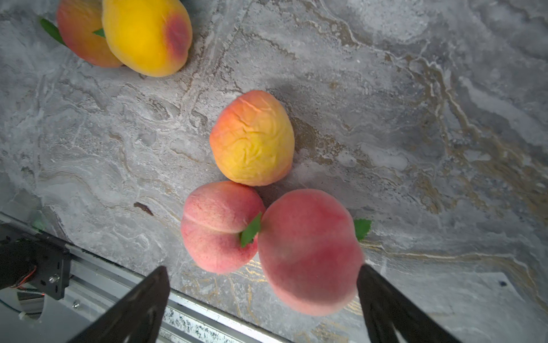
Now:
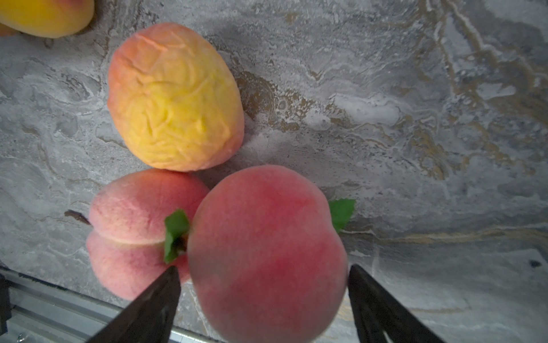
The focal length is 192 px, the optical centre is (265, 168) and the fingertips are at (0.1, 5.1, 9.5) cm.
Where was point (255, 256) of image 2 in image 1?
[312, 246]
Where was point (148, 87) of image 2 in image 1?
[249, 134]
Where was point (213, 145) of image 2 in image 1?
[278, 171]
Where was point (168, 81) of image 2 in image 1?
[262, 131]
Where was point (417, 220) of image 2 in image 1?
[416, 242]
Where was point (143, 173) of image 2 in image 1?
[226, 184]
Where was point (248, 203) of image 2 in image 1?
[307, 213]
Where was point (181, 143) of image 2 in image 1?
[261, 169]
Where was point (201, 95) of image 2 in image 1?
[278, 141]
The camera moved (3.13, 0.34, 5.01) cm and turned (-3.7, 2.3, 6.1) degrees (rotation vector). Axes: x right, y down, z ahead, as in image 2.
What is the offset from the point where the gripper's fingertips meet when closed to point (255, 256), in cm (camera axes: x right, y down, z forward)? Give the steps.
In image 1: (312, 246)
Lens distortion: small
Without the rotation = (312, 246) rotated by (3.7, -2.3, -6.1) degrees = (310, 226)
Shift in x = 310 - 255 = 55 px
Pixels from centre = 310 - 265 = 45 px
Depth = (focal length · move right - pixels from centre · move ahead) / shift = (192 · 3.13 - 45 · 5.01) / 55 = (600.96 - 225.45) / 55 = 375.51 / 55 = 6.8 cm
Right of the camera = (x - centre x) · depth / focal length = (255 - 265) · 6.8 / 192 = -0.4 cm
Down from the camera = (y - centre y) · depth / focal length = (256 - 168) · 6.8 / 192 = 3.1 cm
Offset = (right, down, depth) - fingertips = (-0.4, 3.1, 6.8) - (0.1, 5.1, 9.5) = (-0.5, -2.0, -2.7) cm
Is that point where the fingertips would close? no
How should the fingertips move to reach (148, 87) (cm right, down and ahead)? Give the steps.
In image 1: (249, 134)
Lens distortion: small
Without the rotation = (249, 134) rotated by (3.7, -2.3, -6.1) degrees = (237, 123)
Shift in x = 237 - 148 = 89 px
Pixels from centre = 237 - 265 = -28 px
Depth = (focal length · move right - pixels from centre · move ahead) / shift = (192 · 3.13 - (-28) · 5.01) / 89 = (600.96 - (-140.28)) / 89 = 741.24 / 89 = 8.3 cm
Right of the camera ≈ -5.1 cm
Down from the camera ≈ -3.2 cm
Offset = (right, down, depth) - fingertips = (-5.1, -3.2, 8.3) - (0.1, 5.1, 9.5) = (-5.2, -8.3, -1.2) cm
Is that point where the fingertips would close? no
